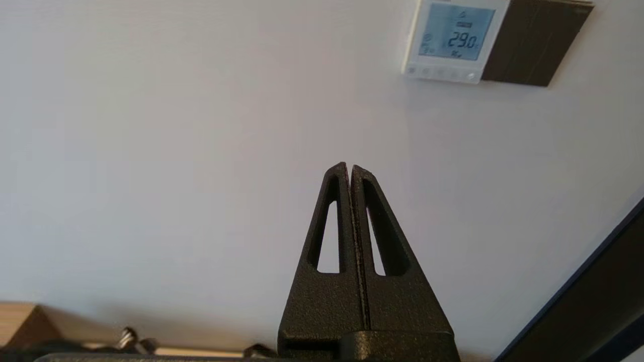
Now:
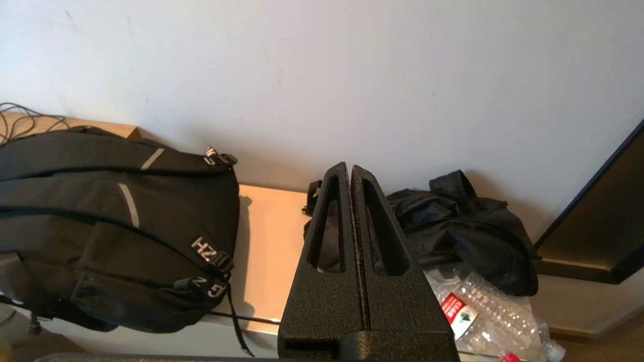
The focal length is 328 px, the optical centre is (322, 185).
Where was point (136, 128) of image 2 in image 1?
[36, 308]
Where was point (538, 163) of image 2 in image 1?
[470, 323]
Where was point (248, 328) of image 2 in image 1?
out of view
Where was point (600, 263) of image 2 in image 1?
out of view
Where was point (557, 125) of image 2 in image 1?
[483, 297]
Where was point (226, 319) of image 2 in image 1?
out of view
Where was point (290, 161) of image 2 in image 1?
[222, 327]
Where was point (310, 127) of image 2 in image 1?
[242, 302]
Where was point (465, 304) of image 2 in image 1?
out of view
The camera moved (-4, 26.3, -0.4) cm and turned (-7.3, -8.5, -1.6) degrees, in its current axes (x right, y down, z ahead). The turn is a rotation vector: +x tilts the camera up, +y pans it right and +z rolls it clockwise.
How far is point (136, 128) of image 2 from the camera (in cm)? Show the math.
Match in image 1: (36, 308)
Lens distortion: small
Without the rotation = (36, 308) rotated by (7.3, 8.5, 1.6) degrees = (118, 246)
Disparity in y = 246 - 128 = 118 px
Pixels from centre = 246 - 185 = 61 px
Depth = (focal length × move down - pixels from centre × move ahead) / disparity = (328 × 26.3 - 61 × (-0.4)) / 118 = (8626.4 - (-24.4)) / 118 = 8650.8 / 118 = 73.3 cm
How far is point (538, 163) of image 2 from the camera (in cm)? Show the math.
Match in image 1: (470, 323)
Lens distortion: small
Without the rotation = (470, 323) rotated by (7.3, 8.5, 1.6) degrees = (521, 290)
Disparity in y = 290 - 163 = 127 px
Pixels from centre = 290 - 185 = 105 px
Depth = (focal length × move down - pixels from centre × move ahead) / disparity = (328 × 26.3 - 105 × (-0.4)) / 127 = (8626.4 - (-42)) / 127 = 8668.4 / 127 = 68.3 cm
